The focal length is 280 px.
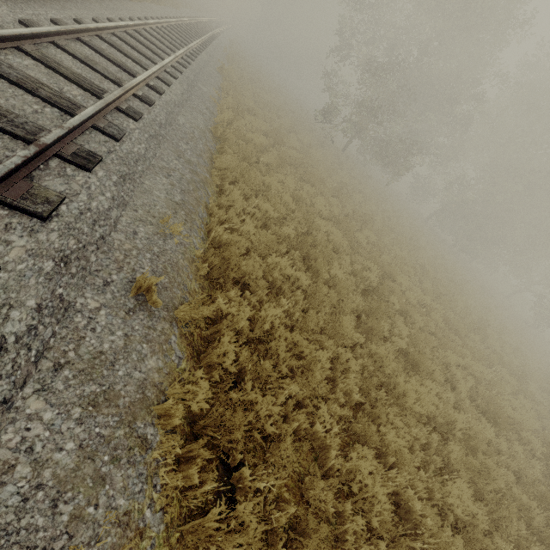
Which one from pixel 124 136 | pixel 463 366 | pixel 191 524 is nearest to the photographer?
pixel 191 524

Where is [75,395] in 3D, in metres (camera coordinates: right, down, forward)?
(-1.61, 0.97, 2.21)

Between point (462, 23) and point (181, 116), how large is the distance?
2560 cm

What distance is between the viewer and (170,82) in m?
8.30

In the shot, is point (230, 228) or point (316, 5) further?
point (316, 5)

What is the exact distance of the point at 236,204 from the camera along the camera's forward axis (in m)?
6.65

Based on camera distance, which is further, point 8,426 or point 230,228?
point 230,228

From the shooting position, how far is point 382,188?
2742 centimetres

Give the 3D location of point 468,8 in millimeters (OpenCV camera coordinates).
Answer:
(12200, -16799, 17312)

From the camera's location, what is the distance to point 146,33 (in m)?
10.7

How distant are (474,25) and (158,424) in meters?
27.6

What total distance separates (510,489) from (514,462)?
1059mm

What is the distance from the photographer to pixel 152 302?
3.15 metres

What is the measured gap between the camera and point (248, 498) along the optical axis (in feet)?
8.63

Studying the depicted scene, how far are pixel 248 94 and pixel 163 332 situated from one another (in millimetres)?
18030

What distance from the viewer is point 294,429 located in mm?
3486

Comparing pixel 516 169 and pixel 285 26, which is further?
pixel 285 26

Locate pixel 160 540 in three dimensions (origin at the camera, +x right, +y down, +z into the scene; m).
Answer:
(-0.91, 2.10, 2.18)

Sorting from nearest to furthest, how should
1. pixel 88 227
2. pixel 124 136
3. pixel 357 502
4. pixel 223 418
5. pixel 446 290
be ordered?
pixel 223 418, pixel 88 227, pixel 357 502, pixel 124 136, pixel 446 290

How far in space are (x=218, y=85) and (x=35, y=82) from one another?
1145 centimetres

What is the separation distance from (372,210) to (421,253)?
4.26m

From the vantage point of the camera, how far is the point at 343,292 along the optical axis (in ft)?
21.7
